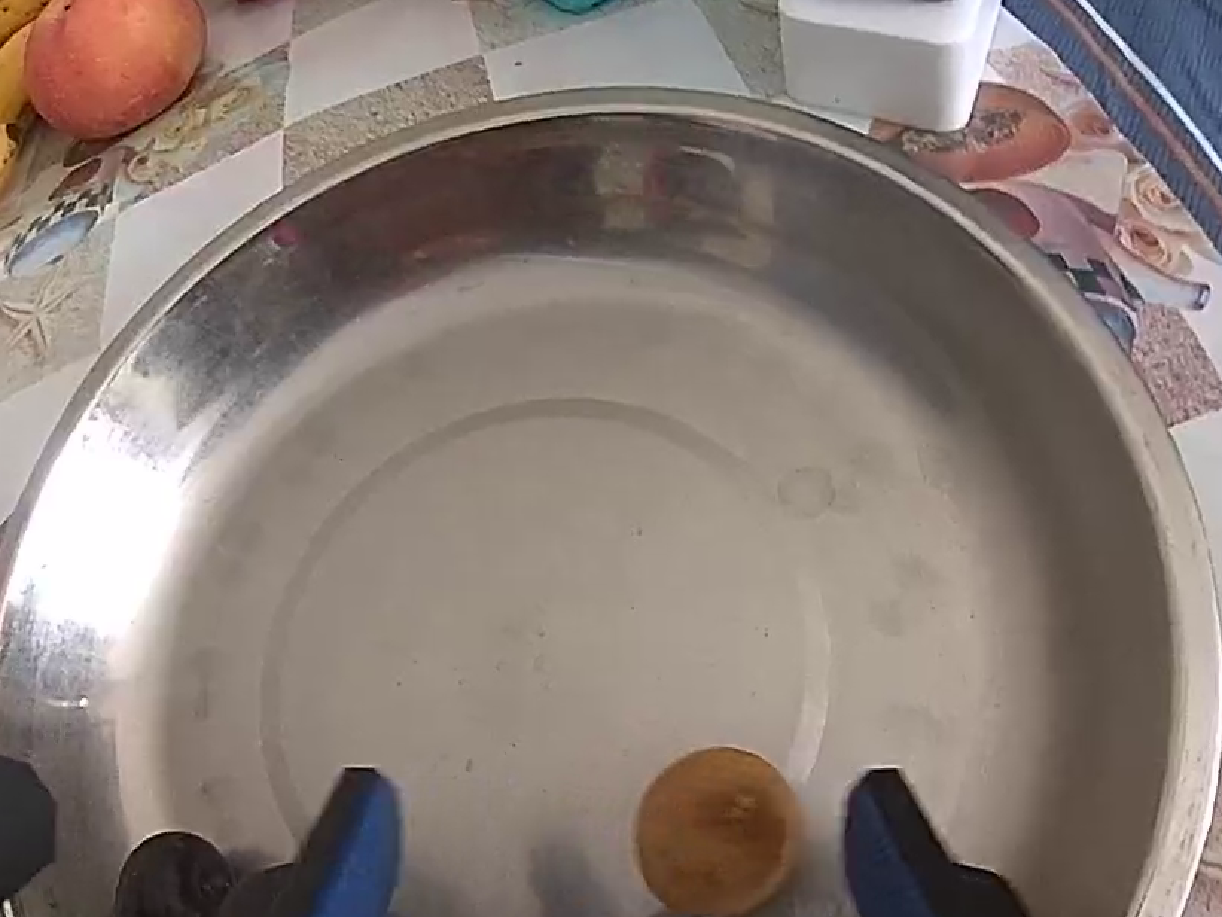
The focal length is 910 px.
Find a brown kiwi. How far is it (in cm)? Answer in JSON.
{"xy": [722, 816], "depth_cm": 14.0}
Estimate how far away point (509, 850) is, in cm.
16.0
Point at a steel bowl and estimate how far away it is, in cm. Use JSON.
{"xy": [582, 439], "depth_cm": 18.9}
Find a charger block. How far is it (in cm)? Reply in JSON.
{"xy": [887, 57], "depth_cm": 18.8}
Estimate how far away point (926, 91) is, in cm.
19.3
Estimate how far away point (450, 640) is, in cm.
17.8
